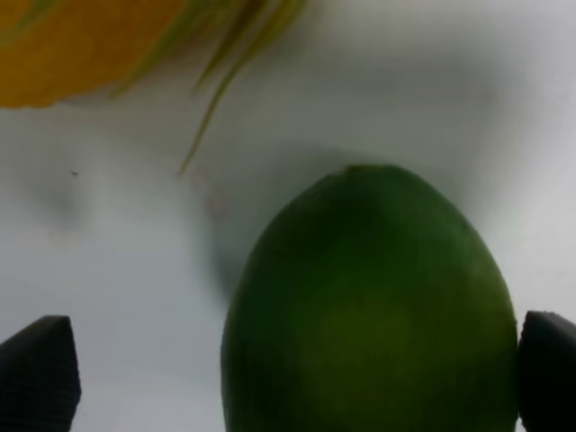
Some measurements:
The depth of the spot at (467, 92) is 5.5 inches.
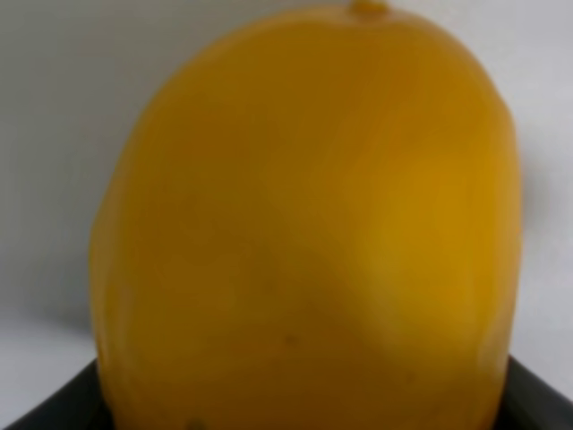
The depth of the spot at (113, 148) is 4.4 inches.
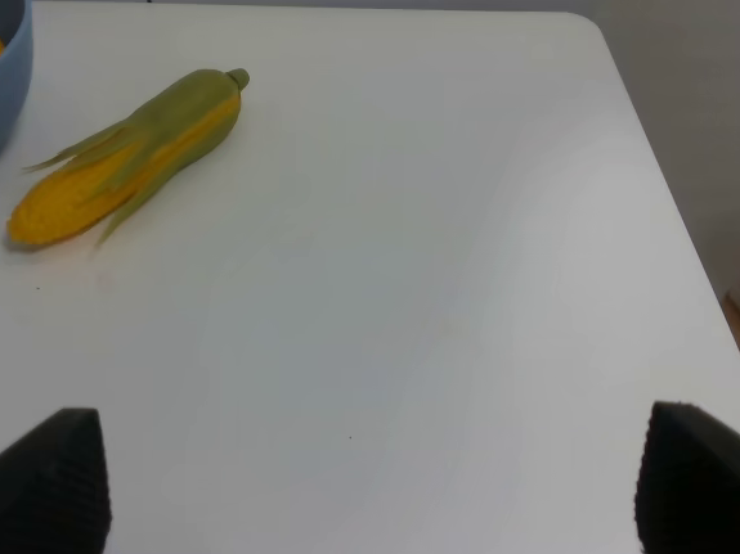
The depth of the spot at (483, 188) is 21.1 inches.
